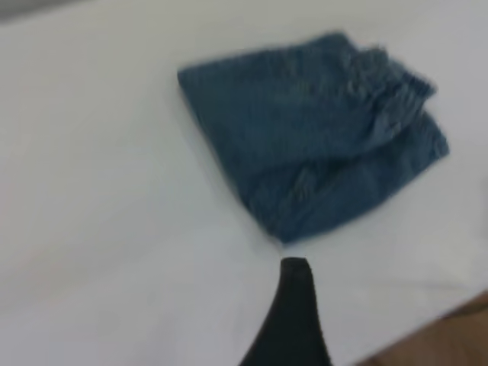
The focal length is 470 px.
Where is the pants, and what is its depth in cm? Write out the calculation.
Location: (306, 130)
Opposite edges: (222, 166), (411, 72)
Size in pixels = √((411 − 222)² + (166 − 72)²) = 211 px
True size ≈ 24.6 cm
Depth = focal length × true size ÷ size in pixels = 470 × 24.6 ÷ 211 = 54.8 cm
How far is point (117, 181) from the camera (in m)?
0.526
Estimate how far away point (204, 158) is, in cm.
54.9
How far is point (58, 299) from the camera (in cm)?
46.4
